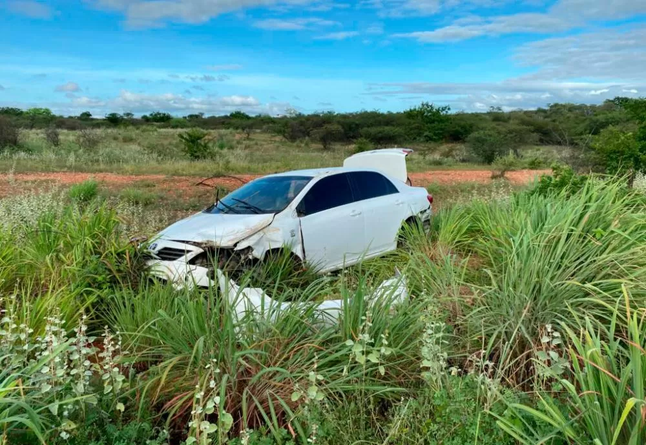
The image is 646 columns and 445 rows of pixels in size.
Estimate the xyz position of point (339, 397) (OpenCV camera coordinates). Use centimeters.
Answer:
(11, 118, 375)

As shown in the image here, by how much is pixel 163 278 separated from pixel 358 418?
10.3 feet

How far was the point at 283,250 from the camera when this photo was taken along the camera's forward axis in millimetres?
6516

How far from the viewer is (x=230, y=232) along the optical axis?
638 cm

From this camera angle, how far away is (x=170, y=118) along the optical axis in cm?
7462

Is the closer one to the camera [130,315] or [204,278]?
[130,315]

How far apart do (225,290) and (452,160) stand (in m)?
29.7

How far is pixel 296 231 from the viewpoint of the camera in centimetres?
689

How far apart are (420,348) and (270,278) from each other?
1962mm

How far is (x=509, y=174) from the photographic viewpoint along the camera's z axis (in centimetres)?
2202

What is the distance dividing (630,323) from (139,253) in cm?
472

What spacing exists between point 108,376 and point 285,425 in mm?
1175

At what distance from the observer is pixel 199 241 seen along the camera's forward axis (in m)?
6.24

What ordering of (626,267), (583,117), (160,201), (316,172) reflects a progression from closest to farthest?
(626,267), (316,172), (160,201), (583,117)

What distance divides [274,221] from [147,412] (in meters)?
3.48

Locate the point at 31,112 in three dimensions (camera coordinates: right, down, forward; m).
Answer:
(-37.97, -14.41, 72.81)

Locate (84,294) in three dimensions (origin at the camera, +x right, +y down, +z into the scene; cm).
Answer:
(-230, 70, 539)

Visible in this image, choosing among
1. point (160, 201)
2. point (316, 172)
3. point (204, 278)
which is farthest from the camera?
point (160, 201)

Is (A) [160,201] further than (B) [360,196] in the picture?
Yes

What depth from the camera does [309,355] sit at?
386 centimetres

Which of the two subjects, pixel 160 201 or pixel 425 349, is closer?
pixel 425 349

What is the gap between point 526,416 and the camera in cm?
313

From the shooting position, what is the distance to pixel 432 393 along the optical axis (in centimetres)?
343
